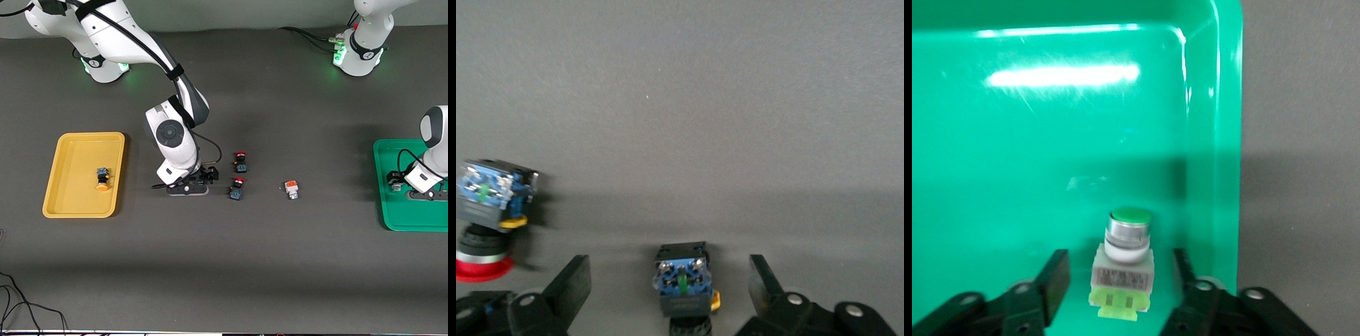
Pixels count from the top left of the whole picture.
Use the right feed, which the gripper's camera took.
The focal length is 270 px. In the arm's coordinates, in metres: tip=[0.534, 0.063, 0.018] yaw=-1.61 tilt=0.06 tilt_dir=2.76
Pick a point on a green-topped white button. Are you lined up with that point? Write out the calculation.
Green-topped white button: at (1125, 245)
Spot straight below the gripper: (1121, 273)
Gap right in the image ≈ 0.003 m
Gap up in the image ≈ 0.020 m
Image right, in the arm's axes = (cos(yaw), sin(yaw)) = (cos(-1.61), sin(-1.61)) = (-0.039, -0.999)
Image up, in the arm's axes = (-sin(yaw), cos(yaw)) = (0.999, -0.039)
Move = gap right * image right + gap up * image up = 0.003 * (-0.039, -0.999) + 0.020 * (0.999, -0.039) = (0.020, -0.004) m
Target = tip + move = (0.534, 0.063) + (0.020, -0.004) = (0.554, 0.059) m
Distance to move = sqrt(0.020^2 + (-0.004)^2) = 0.02040 m
Lined up (within 0.02 m)? 0.02040 >= 0.02, so no
